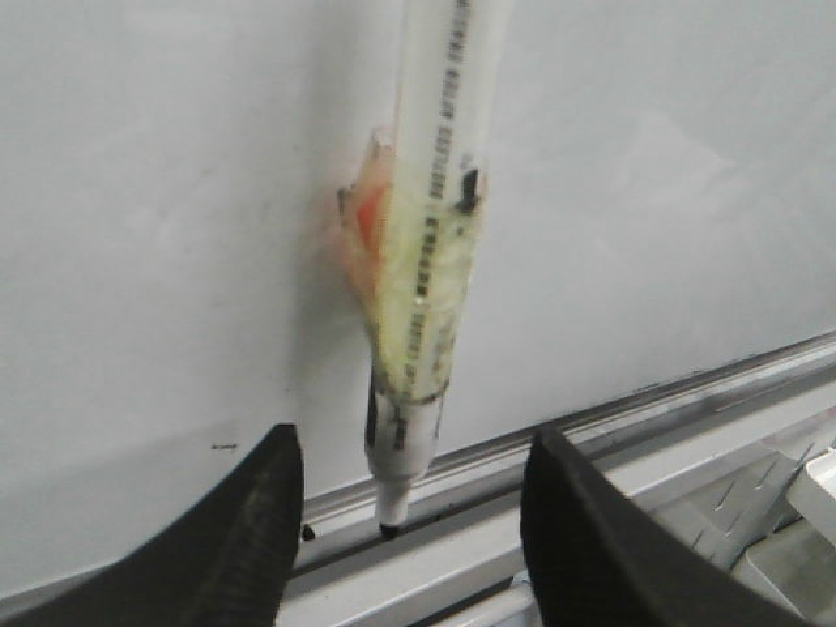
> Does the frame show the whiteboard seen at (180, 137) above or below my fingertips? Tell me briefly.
The whiteboard seen at (180, 137) appears above the fingertips in the frame.
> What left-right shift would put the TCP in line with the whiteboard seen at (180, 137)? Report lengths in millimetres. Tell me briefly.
Maybe 31 mm left.
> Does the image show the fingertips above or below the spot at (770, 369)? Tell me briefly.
In the image, the fingertips are below the spot at (770, 369).
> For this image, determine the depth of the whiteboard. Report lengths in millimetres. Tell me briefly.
It's roughly 86 mm from the lens.
